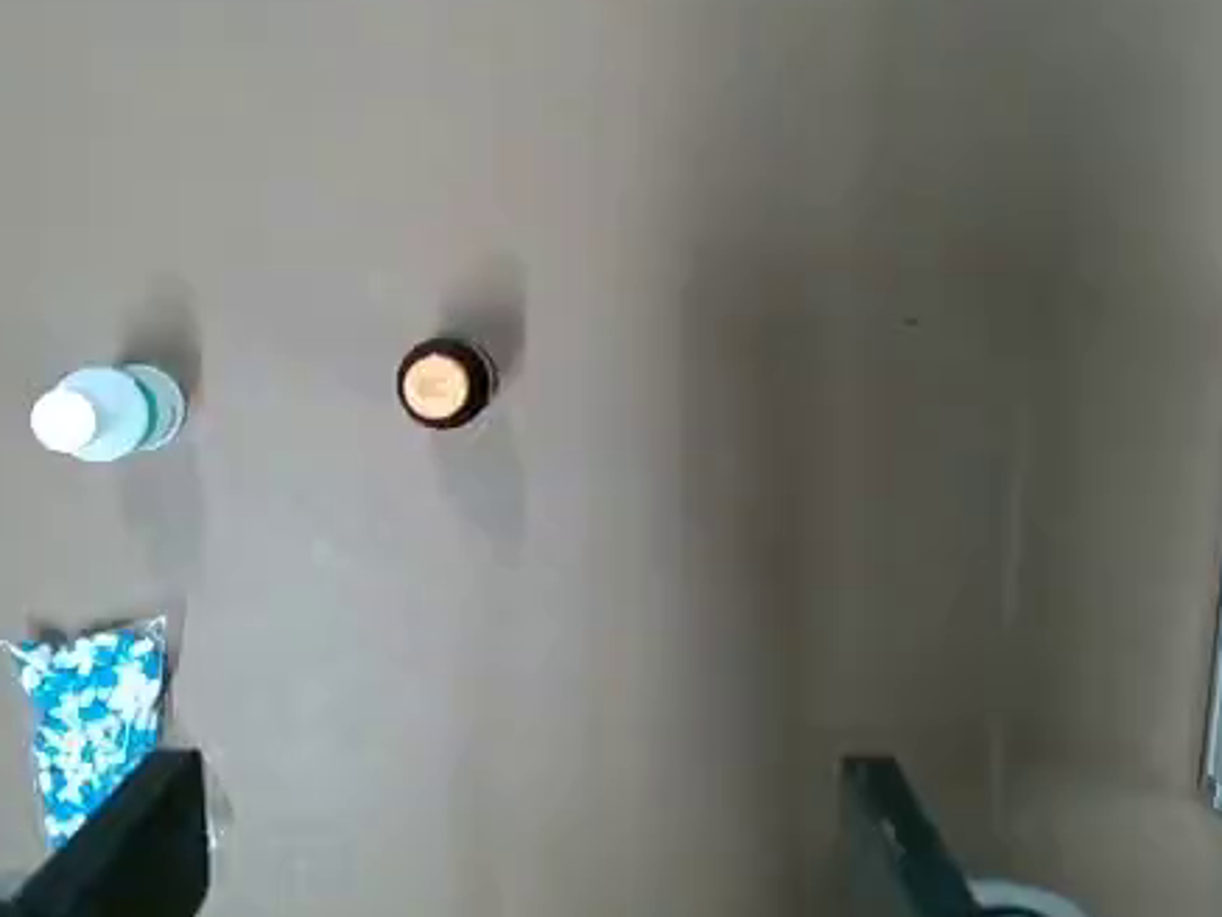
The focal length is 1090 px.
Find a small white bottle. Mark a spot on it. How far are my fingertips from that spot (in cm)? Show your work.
Where the fingertips would meet: at (529, 772), depth ≈ 15.6 cm
Small white bottle: at (99, 412), depth ≈ 49.9 cm
Ahead = object depth - fingertip depth = 49.9 - 15.6 = 34.3 cm
Right of the fingertips ≈ -21.7 cm
Down from the fingertips ≈ -5.5 cm
Distance = sqrt(ahead^2 + right^2 + down^2) = sqrt(34.3^2 + (-21.7)^2 + (-5.5)^2) = 41.0 cm
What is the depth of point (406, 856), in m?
0.61
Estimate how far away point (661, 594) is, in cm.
60.6
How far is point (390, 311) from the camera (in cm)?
59.1
